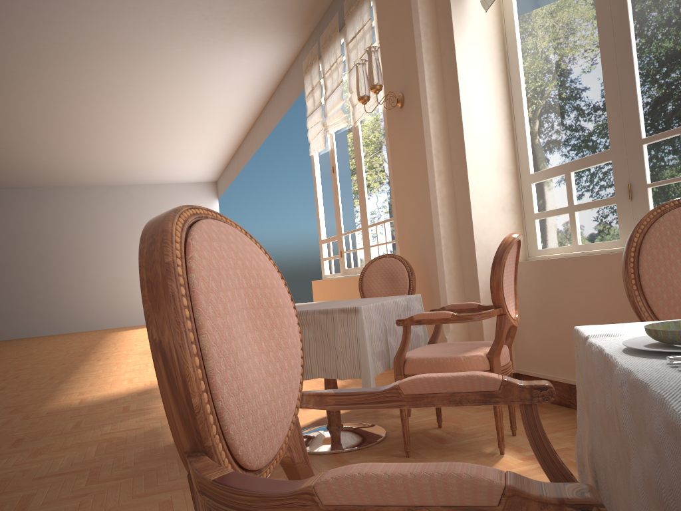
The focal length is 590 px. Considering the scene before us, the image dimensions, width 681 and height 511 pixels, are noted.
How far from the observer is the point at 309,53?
7384 millimetres

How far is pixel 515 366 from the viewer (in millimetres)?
3564

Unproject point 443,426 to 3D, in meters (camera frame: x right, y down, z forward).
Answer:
(0.53, 0.84, 3.02)

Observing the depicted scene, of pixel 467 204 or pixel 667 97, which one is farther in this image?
pixel 467 204

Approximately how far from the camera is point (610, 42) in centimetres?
287

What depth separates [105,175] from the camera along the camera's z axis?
15184 millimetres

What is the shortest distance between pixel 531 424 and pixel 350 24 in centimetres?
570

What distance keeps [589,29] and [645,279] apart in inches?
79.4

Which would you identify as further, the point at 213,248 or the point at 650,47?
the point at 650,47

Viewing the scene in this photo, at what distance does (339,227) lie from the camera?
6925 mm

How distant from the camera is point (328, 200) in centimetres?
728

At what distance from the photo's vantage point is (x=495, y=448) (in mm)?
2570

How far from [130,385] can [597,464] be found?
204 inches

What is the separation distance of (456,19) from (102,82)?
6732mm

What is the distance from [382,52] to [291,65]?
4829 millimetres

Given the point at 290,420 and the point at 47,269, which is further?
the point at 47,269

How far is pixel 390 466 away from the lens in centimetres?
56

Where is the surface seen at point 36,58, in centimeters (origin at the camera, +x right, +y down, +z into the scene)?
(-394, -264, 765)

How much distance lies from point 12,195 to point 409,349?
16.0 m

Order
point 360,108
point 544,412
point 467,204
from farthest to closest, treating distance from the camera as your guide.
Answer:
point 360,108 > point 467,204 > point 544,412

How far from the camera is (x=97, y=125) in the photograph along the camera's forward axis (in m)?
10.8

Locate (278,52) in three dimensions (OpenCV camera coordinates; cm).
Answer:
(-86, -292, 820)

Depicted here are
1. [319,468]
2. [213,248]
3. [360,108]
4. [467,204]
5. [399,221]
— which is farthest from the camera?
[360,108]
